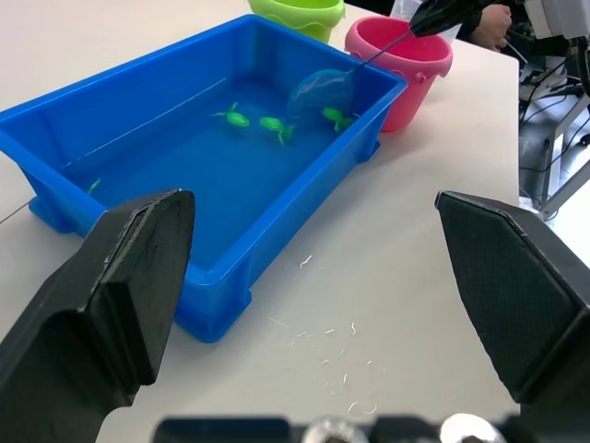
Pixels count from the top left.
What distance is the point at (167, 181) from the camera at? Looks like 27.1 cm.
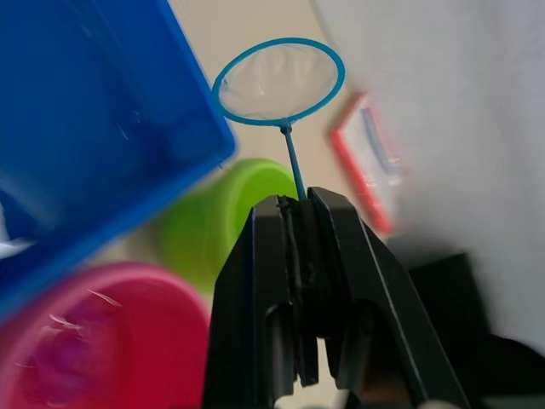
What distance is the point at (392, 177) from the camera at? Looks like 67.5 cm.
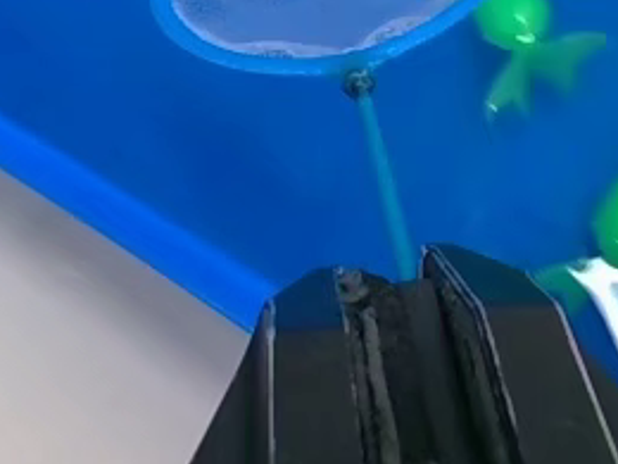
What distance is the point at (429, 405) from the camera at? Looks like 6.9 cm.
